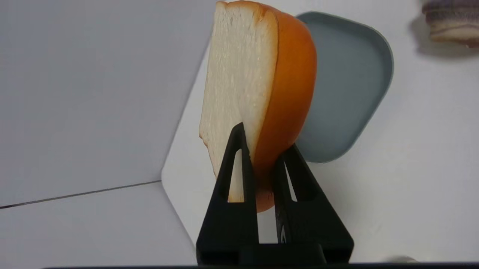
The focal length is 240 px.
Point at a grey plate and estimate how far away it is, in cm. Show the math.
Location: (354, 54)
Endpoints: (344, 153), (345, 19)
Size in pixels = sqrt((345 - 344)^2 + (153 - 19)^2) = 134 px
True size: about 12.7 cm
Distance from the camera = focal length * true size / size in pixels = 240 * 12.7 / 134 = 22.7 cm
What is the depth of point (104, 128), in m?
0.392
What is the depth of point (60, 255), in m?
0.349
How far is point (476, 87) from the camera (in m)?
0.170
